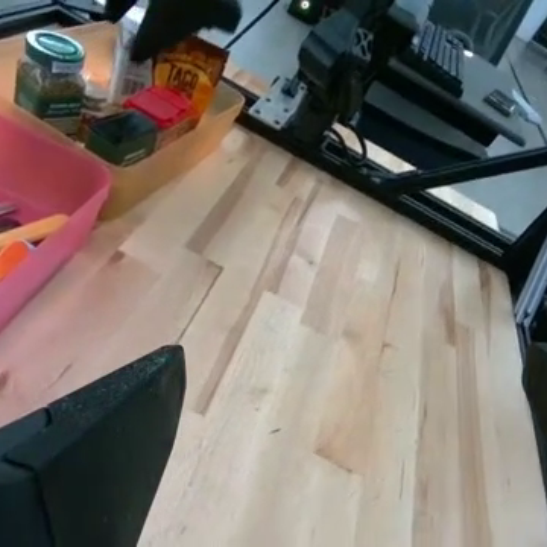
- Across and up/down, how far is the jar at (49, 96) from where the TCP is pointing? Give it in centimetres. Reply in plain English.
- Translate 23 cm to the left and 6 cm up.
- Robot self-check: advance 51 cm in gripper direction; still short of the jar at (49, 96)?
- No
